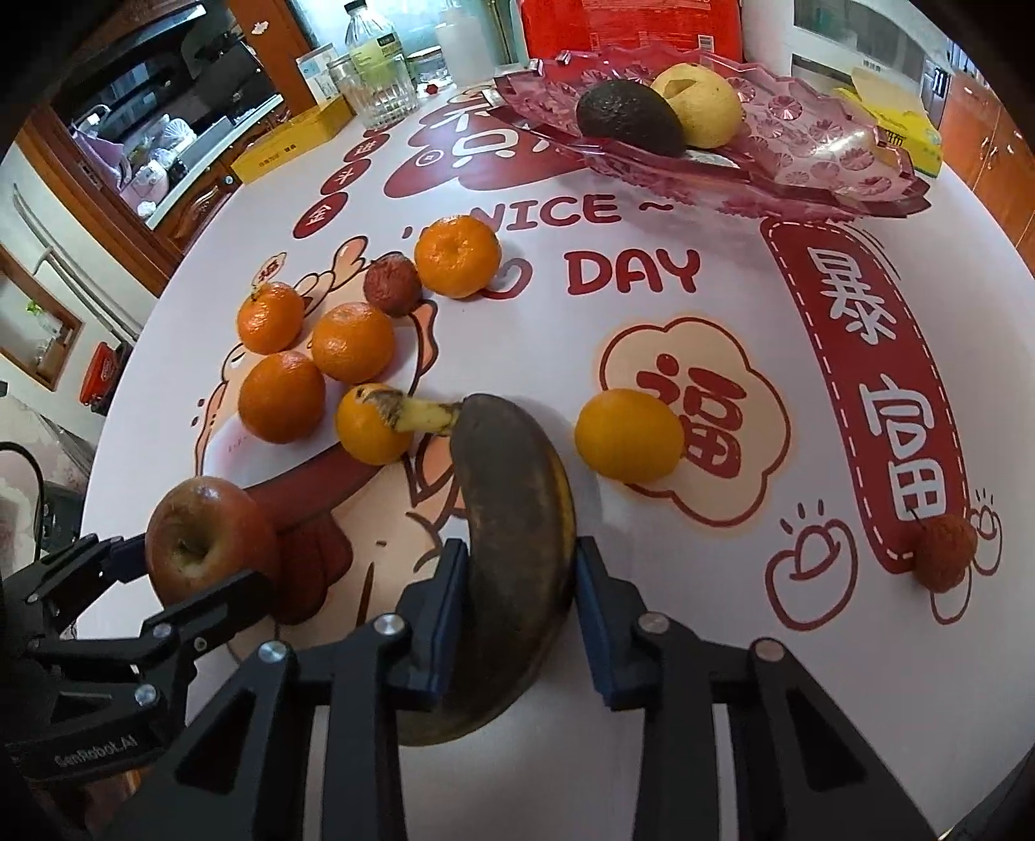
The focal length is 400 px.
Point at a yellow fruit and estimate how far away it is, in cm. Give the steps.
Position in the image: (627, 433)
Edges: (578, 420), (682, 453)
Apparent span = sqrt((682 - 578)^2 + (453 - 420)^2) = 109 px
True span ≈ 3.6 cm
Distance = focal length * true span / apparent span = 400 * 3.6 / 109 = 13.2 cm
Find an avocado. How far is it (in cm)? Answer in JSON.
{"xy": [623, 112], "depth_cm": 15.7}
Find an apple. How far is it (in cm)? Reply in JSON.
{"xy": [206, 530], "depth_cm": 10.8}
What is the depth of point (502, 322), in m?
0.18
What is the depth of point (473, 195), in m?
0.23
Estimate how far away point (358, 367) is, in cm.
16.2
